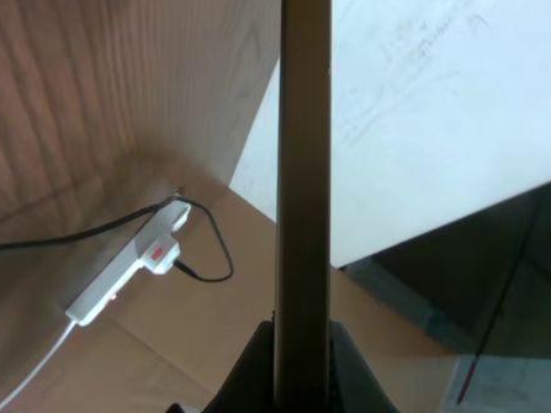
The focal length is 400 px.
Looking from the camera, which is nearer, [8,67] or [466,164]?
[8,67]

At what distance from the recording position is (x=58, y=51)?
0.185 metres

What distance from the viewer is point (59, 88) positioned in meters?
0.204

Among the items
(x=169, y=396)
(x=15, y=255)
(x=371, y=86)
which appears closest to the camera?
(x=15, y=255)

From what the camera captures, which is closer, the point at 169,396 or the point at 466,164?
the point at 466,164

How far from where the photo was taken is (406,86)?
0.452 m

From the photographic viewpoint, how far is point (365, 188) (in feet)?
2.201

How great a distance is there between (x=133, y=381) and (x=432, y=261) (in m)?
0.739

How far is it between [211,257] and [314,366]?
0.971 meters

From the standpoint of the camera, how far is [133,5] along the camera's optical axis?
20.7cm

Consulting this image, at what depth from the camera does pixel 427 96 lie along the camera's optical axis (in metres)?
0.445

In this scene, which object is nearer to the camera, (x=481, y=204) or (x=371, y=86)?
(x=371, y=86)

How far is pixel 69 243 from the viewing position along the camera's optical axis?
357mm

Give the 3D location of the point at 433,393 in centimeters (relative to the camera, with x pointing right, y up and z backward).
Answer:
(39.5, -46.9, -97.5)

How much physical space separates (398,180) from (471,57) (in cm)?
24.9

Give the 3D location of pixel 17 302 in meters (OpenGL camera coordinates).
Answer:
(-0.216, -0.081, -0.352)

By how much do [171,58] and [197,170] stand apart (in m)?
0.329

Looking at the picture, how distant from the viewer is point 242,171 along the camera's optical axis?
0.940m

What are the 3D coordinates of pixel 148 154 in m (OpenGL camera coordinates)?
(-0.117, 0.048, -0.381)

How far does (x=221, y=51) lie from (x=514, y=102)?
29.3 cm

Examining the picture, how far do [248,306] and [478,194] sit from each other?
0.636 m

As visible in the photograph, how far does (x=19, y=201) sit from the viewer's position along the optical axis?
245 millimetres

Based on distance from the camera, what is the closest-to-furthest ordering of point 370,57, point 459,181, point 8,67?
point 8,67 < point 370,57 < point 459,181
